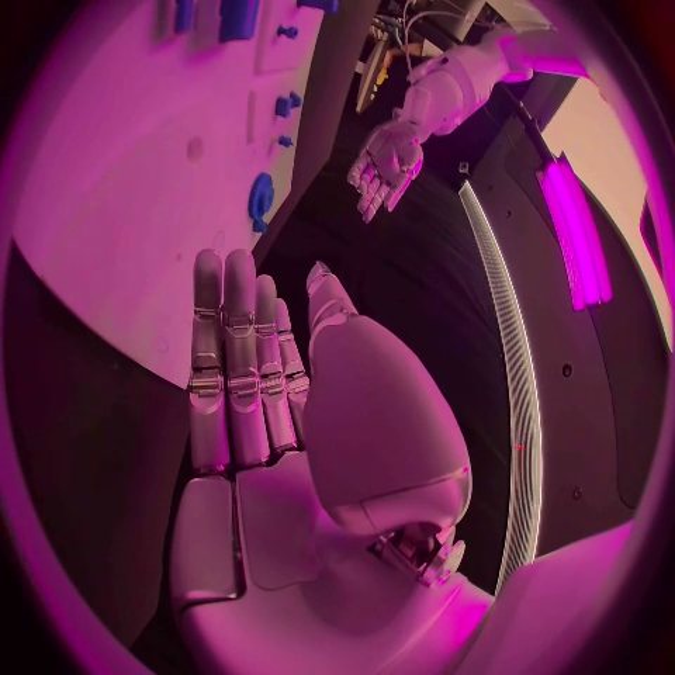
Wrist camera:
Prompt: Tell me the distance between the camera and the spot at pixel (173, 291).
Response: 147 millimetres

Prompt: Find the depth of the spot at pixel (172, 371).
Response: 177 millimetres

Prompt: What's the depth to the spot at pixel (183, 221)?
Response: 128 millimetres

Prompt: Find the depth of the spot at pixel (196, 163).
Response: 111 millimetres

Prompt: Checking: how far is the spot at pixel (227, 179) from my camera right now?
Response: 164 millimetres

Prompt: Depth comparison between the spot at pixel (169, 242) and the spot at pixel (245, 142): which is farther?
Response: the spot at pixel (245, 142)

